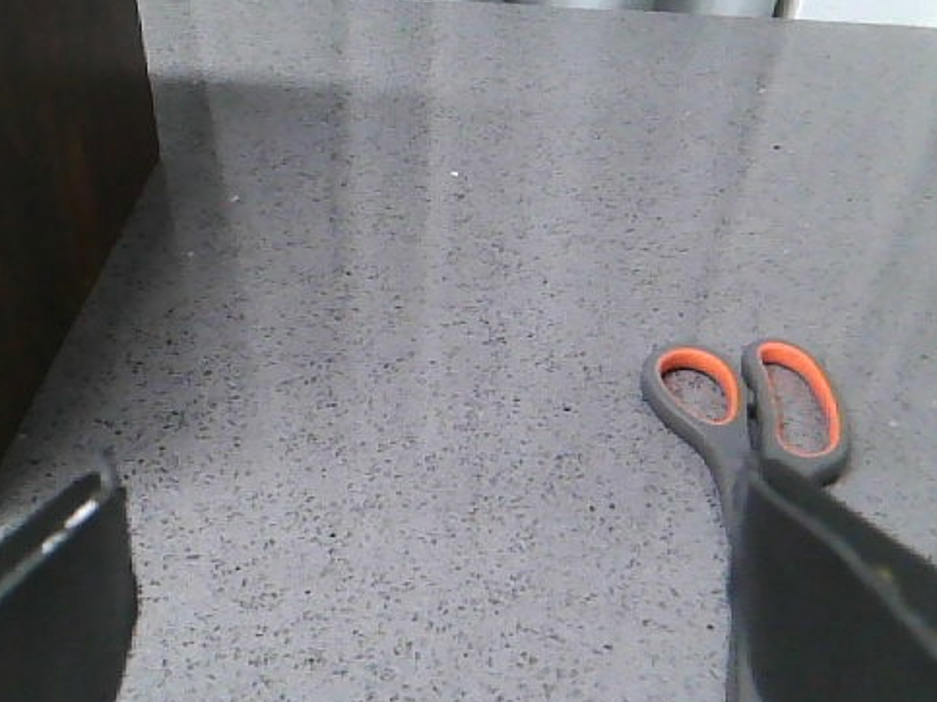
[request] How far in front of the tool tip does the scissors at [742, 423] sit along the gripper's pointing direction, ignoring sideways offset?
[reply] 220 mm
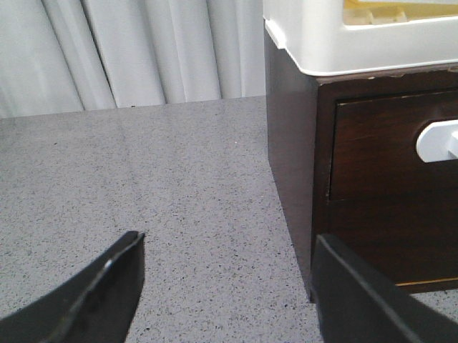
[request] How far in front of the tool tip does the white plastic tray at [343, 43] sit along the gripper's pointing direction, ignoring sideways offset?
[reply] 123 mm
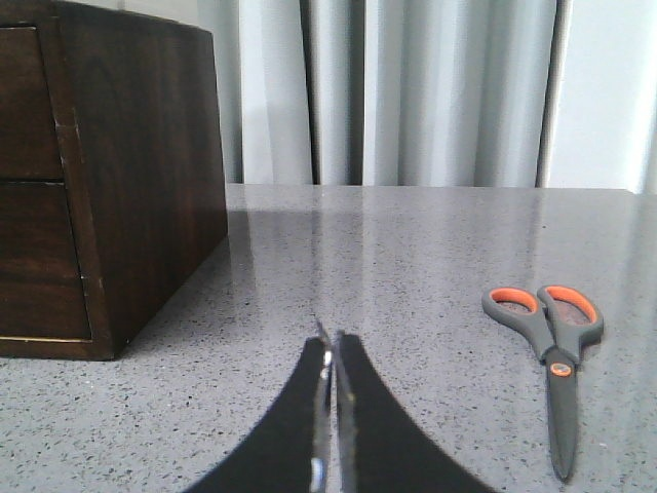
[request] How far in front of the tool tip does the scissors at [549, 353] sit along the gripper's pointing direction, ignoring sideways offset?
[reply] 163 mm
